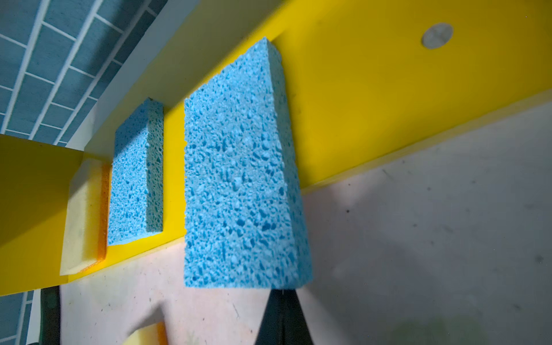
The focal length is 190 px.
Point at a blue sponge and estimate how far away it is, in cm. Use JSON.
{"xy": [246, 236], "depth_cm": 8.9}
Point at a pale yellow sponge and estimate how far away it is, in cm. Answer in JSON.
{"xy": [85, 236], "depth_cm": 20.7}
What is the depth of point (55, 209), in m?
0.277
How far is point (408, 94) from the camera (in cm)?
8.2
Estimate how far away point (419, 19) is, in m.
0.083
